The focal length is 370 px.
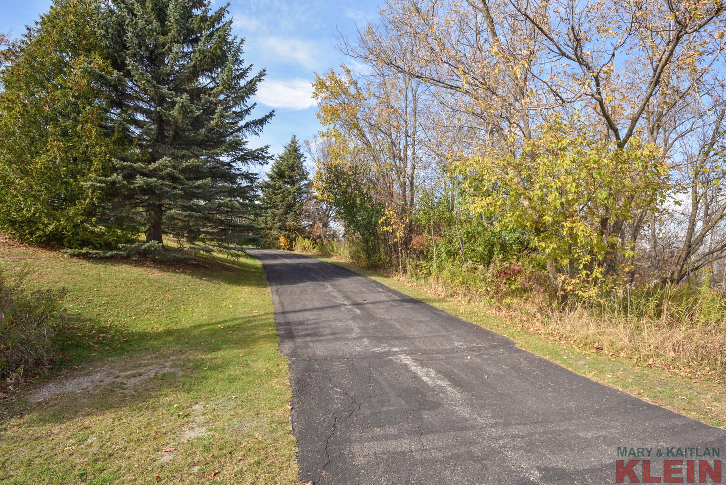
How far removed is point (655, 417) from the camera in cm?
389

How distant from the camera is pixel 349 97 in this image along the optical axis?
629 inches

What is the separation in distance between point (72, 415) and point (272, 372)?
2308mm

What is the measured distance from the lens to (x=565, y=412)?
158 inches

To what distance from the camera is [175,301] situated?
9.81m

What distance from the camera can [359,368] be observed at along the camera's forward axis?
17.7 ft

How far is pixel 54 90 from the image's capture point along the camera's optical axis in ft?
36.7

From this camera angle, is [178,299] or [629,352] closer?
[629,352]

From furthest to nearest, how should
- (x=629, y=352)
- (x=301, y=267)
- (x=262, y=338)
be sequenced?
(x=301, y=267) → (x=262, y=338) → (x=629, y=352)

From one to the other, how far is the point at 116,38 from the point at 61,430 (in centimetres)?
1333

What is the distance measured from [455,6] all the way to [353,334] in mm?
8661

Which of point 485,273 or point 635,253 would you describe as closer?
point 635,253

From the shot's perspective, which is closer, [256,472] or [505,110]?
[256,472]

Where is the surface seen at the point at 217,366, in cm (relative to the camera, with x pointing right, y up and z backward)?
(-223, -190, -569)

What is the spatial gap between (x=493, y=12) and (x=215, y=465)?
10.5 meters

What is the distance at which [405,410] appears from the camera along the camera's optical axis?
4.14m

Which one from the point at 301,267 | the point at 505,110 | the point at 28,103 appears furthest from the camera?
the point at 301,267

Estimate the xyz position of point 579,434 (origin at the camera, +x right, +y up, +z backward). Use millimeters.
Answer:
(2055, -1822, -3570)

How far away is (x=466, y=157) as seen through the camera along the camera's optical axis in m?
8.76

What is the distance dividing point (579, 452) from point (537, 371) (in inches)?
79.3

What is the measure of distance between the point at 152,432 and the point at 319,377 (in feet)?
6.72

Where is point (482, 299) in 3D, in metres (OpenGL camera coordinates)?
(3.14, -1.50, -9.86)

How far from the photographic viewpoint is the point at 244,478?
2992 mm
